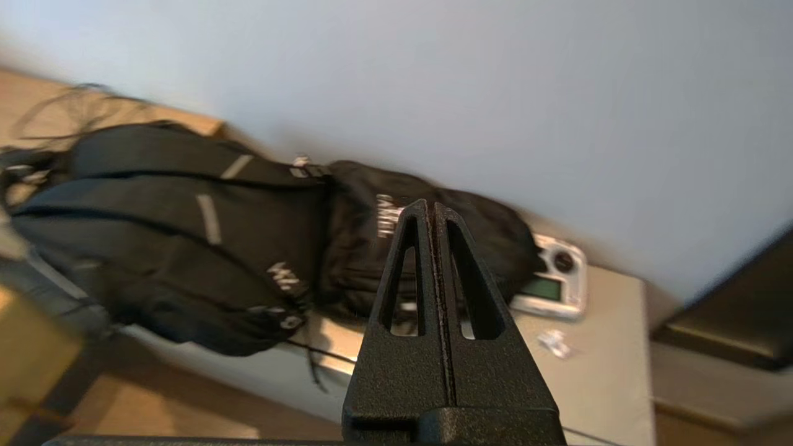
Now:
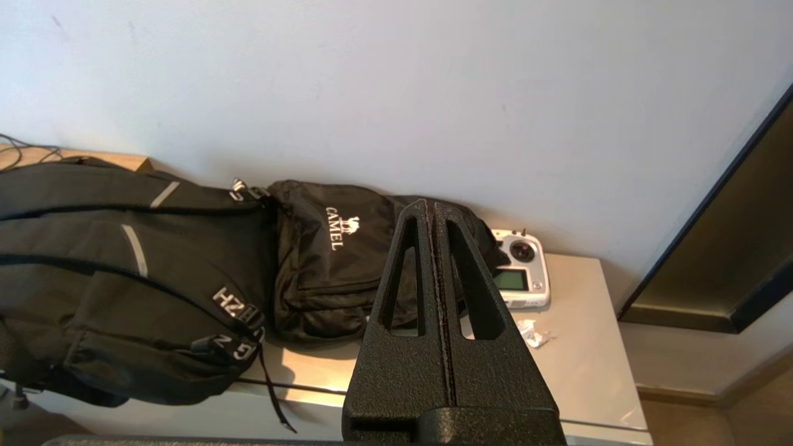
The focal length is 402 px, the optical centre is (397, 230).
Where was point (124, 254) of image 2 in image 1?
[198, 223]
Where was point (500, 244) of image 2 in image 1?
[541, 251]
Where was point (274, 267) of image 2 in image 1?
[325, 243]
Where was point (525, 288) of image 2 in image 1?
[559, 299]
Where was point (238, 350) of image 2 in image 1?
[287, 321]
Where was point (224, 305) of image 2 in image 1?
[278, 278]
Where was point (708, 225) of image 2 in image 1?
[767, 265]
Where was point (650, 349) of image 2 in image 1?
[678, 369]
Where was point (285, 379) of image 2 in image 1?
[324, 346]
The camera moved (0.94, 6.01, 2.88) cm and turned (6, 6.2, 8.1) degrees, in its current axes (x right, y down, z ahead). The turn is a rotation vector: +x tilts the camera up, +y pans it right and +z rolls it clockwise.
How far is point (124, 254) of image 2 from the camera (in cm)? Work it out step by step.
Match in image 1: (198, 223)
Lens distortion: small
Corrected for the turn = (198, 223) rotated by (-6, -6.2, -8.1) degrees = (143, 299)
Shift in y = 299 - 254 = 45 px
Pixels from centre = 299 - 230 = 69 px
Depth = (focal length * move down - pixels from centre * move ahead) / shift = (402 * 6.01 - 69 * 2.88) / 45 = (2416.02 - 198.72) / 45 = 2217.3 / 45 = 49.3 cm
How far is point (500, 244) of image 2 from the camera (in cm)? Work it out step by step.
Match in image 1: (541, 251)
Lens distortion: small
Corrected for the turn = (541, 251) rotated by (-6, -6.2, -8.1) degrees = (499, 275)
Shift in y = 275 - 244 = 31 px
Pixels from centre = 275 - 230 = 45 px
Depth = (focal length * move down - pixels from centre * move ahead) / shift = (402 * 6.01 - 45 * 2.88) / 31 = (2416.02 - 129.6) / 31 = 2286.42 / 31 = 73.8 cm
